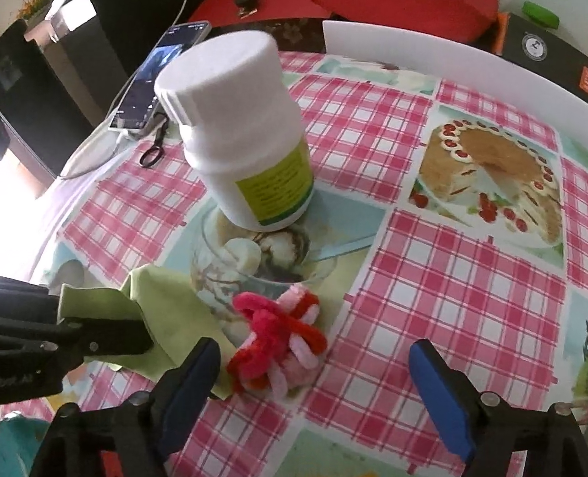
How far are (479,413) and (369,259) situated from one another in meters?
0.097

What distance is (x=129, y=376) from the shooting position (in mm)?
131

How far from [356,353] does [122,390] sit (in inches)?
5.42

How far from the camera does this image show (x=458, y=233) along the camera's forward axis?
14.0cm

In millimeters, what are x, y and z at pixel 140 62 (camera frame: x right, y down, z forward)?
(-302, -349, 409)

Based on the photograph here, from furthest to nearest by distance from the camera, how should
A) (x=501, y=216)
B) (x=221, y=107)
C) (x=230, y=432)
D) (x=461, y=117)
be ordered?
(x=461, y=117) > (x=501, y=216) > (x=230, y=432) > (x=221, y=107)

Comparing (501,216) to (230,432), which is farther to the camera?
(501,216)

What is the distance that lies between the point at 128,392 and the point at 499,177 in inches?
10.81

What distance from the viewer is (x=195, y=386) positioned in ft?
0.270

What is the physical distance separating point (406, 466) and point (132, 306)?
14.9 cm

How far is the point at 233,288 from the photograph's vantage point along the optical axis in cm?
15.0

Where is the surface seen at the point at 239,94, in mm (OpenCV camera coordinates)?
(-19, -49, 86)

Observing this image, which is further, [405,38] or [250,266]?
[405,38]

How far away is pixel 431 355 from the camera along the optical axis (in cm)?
8.8

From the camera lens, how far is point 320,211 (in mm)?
165

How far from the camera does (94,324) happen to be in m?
0.099

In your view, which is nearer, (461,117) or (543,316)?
(543,316)

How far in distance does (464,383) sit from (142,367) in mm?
147

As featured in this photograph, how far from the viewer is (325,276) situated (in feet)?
0.469

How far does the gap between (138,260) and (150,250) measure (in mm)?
11

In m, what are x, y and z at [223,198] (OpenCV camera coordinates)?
(-0.034, -0.020, 0.134)

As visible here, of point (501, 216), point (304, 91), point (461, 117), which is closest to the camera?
point (501, 216)

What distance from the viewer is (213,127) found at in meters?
0.095
